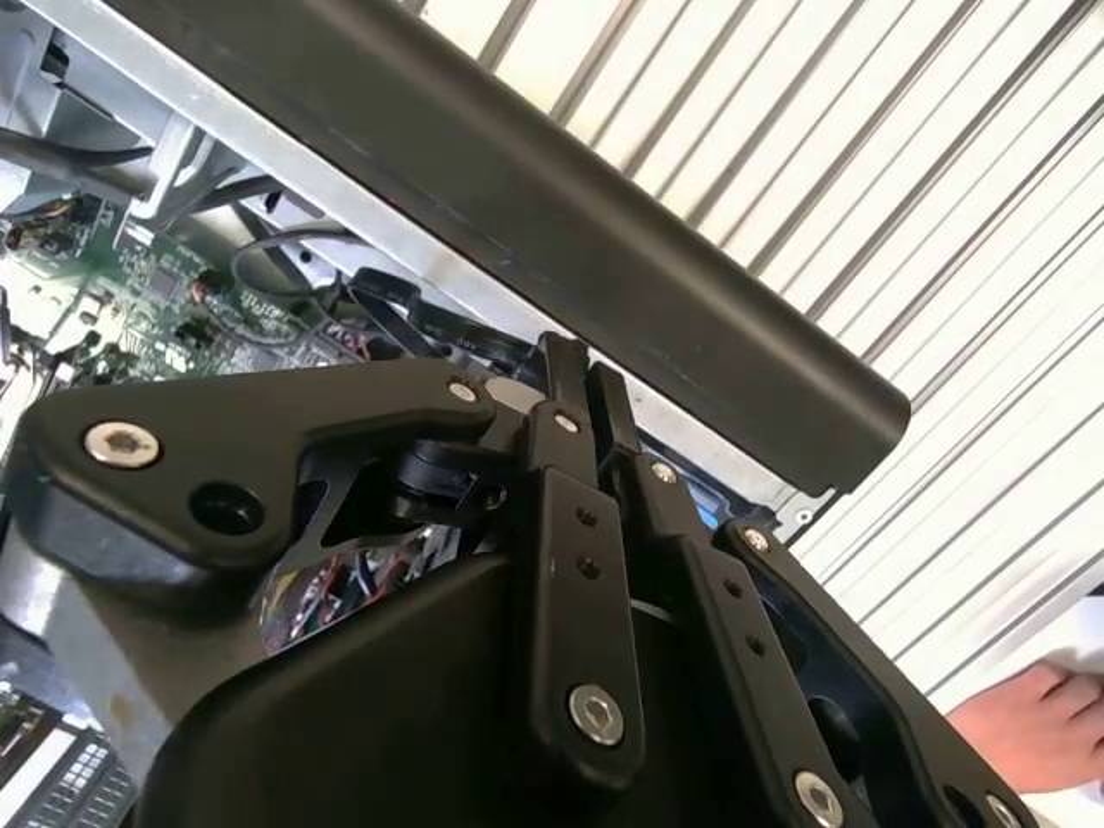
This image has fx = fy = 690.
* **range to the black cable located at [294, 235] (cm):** 23.9
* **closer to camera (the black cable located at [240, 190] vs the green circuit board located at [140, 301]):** black cable
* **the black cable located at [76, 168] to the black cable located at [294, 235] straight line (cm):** 6.5
